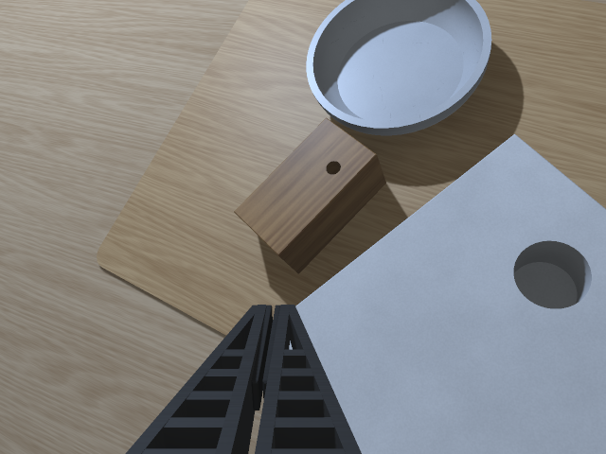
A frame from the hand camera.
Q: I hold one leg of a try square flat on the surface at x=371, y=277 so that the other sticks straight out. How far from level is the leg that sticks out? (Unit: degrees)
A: 90°
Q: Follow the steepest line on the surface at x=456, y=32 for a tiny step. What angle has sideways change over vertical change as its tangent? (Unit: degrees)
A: 50°
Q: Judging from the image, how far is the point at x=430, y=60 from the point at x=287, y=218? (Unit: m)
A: 0.13 m
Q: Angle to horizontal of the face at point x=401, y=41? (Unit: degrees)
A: 0°
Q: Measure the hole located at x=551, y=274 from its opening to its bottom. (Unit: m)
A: 0.03 m
